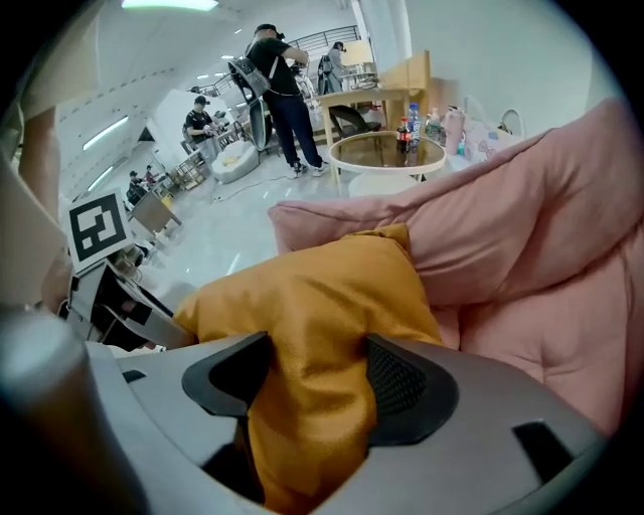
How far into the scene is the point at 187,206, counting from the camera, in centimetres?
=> Looks like 234.5 centimetres.
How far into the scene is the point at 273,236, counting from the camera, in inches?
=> Close to 46.6 inches.
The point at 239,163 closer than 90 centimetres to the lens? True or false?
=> False.
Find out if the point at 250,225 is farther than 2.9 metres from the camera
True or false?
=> False.
